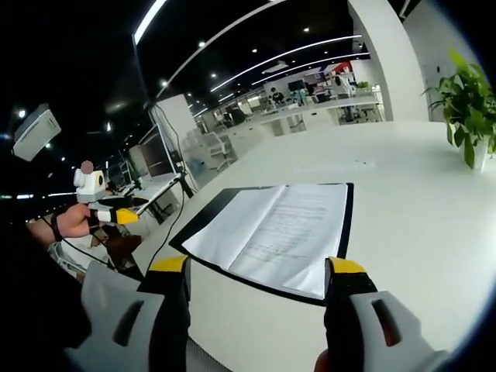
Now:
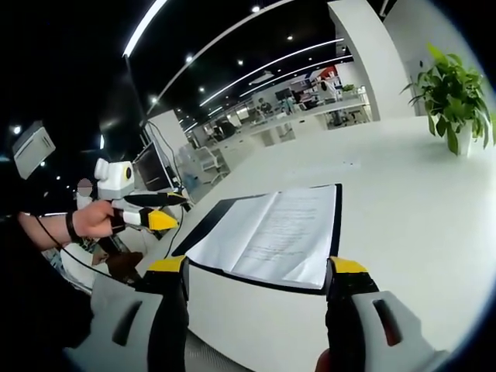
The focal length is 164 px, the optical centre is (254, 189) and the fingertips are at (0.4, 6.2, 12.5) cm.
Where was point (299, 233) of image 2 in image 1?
[305, 234]
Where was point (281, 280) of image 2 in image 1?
[282, 286]
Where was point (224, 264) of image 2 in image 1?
[221, 260]
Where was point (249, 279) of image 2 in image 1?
[247, 280]
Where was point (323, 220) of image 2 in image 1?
[332, 222]
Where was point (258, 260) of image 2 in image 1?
[258, 259]
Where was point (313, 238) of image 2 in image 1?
[320, 242]
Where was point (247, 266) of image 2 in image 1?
[246, 266]
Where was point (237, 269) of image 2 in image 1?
[235, 267]
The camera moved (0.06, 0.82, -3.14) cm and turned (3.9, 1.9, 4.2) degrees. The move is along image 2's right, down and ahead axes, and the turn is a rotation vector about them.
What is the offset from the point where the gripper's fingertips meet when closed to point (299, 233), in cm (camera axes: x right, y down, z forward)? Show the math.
Match in image 1: (305, 234)
Lens distortion: small
Corrected for the turn = (305, 234) rotated by (-3.9, -1.9, -4.2) degrees = (304, 242)
Disparity in y = 242 - 233 = 9 px, too small to triangulate
Depth: about 32.7 cm
Right of the camera: about 9.5 cm
Down from the camera: about 9.2 cm
Offset = (right, down, depth) - fingertips = (9.5, 9.2, 32.7) - (0.4, 6.2, 12.5) = (9.1, 3.0, 20.2) cm
Between the fingers? no
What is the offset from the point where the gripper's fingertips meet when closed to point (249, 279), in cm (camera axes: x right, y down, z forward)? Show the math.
Match in image 1: (247, 280)
Lens distortion: large, but it has little effect on this depth
Corrected for the turn = (247, 280) rotated by (-3.9, -1.9, -4.2) degrees = (249, 296)
Disparity in y = 296 - 279 = 17 px
Pixels from centre = 296 - 189 = 107 px
Depth = (focal length * move down - pixels from centre * move ahead) / disparity = (164 * 0.82 - 107 * (-3.14)) / 17 = (134.48 - (-335.98)) / 17 = 470.46 / 17 = 27.7 cm
Right of the camera: about -0.9 cm
Down from the camera: about 17.0 cm
Offset = (right, down, depth) - fingertips = (-0.9, 17.0, 27.7) - (0.4, 6.2, 12.5) = (-1.3, 10.8, 15.2) cm
Between the fingers? no
